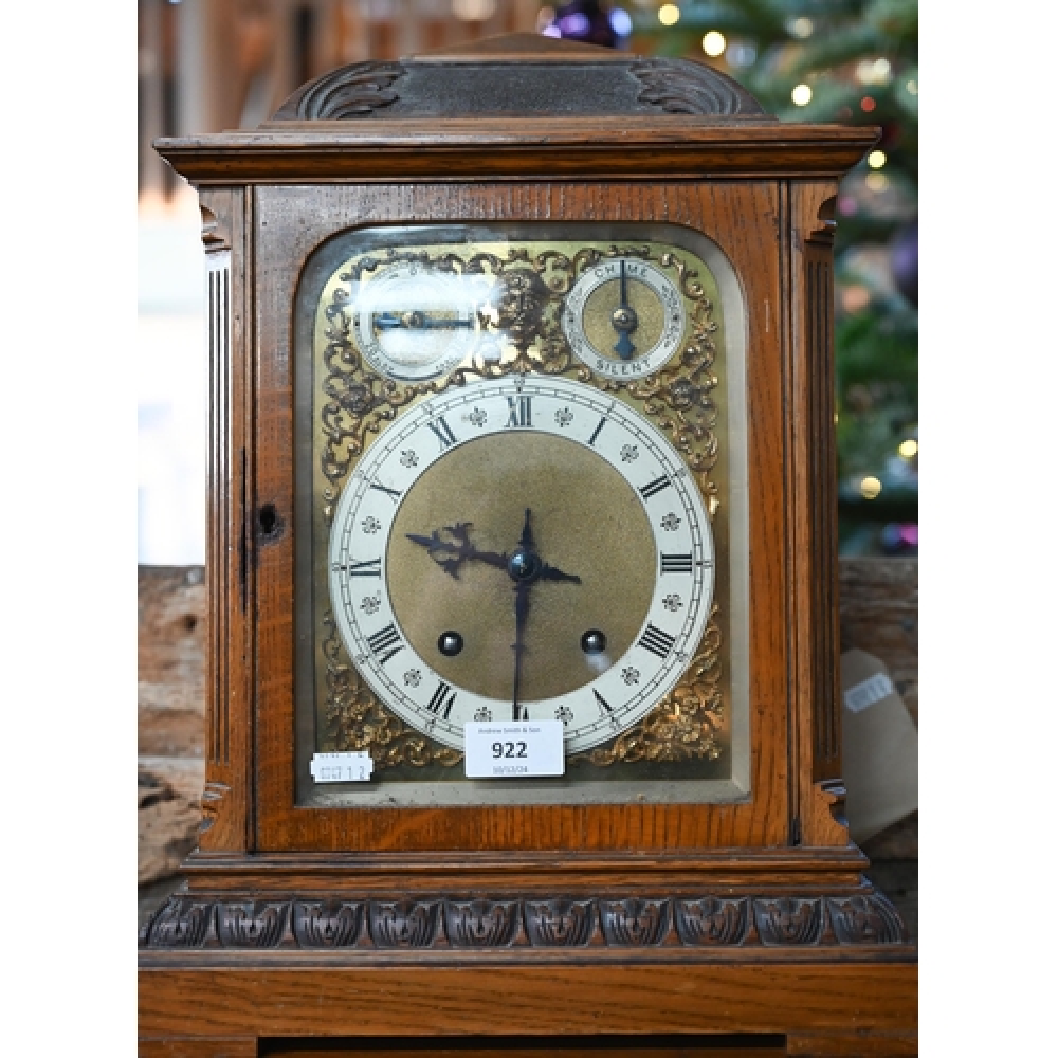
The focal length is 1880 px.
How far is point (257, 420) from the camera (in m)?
0.737
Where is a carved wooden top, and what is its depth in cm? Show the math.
Location: (517, 123)
Edges: (155, 142), (872, 130)
Apparent span = √((872 − 155)² + (142 − 130)²) = 717 px
Actual span ≈ 28.2 cm
Distance from the camera = focal length × actual span / apparent span = 1880 × 28.2 / 717 = 73.9 cm
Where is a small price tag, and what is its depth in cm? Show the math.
Location: (513, 748)
Edges: (466, 750), (561, 745)
Apparent span = √((561 − 466)² + (750 − 745)²) = 95 px
Actual span ≈ 3.7 cm
Distance from the camera = focal length × actual span / apparent span = 1880 × 3.7 / 95 = 73.2 cm
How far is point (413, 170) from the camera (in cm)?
73.6
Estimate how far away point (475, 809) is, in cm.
72.7
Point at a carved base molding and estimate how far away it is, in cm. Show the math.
Location: (521, 923)
Edges: (147, 923), (902, 923)
Apparent span = 902 − 147 = 755 px
Actual span ≈ 28.6 cm
Distance from the camera = focal length × actual span / apparent span = 1880 × 28.6 / 755 = 71.2 cm
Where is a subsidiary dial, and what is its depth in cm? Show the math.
Location: (415, 320)
Edges: (356, 316), (479, 324)
Apparent span = √((479 − 356)² + (324 − 316)²) = 123 px
Actual span ≈ 4.9 cm
Distance from the camera = focal length × actual span / apparent span = 1880 × 4.9 / 123 = 74.9 cm
